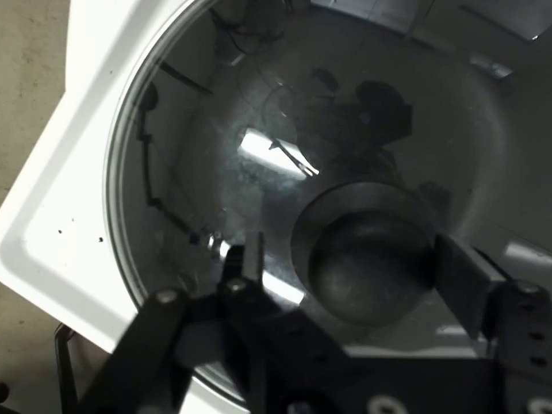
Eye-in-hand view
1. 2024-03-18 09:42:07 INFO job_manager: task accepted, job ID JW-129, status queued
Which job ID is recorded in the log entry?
The job ID recorded in the log entry is JW-129.
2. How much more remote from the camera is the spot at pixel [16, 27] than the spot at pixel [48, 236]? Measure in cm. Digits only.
71
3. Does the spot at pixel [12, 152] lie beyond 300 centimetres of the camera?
Nope
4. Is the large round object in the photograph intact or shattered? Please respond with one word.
Intact
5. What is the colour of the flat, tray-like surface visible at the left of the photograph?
White
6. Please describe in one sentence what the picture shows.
The picture shows a close view of a shiny, transparent lid-like disc with a dark round knob, resting on a pale tray-like surface, with parts of a black gripper in the foreground.
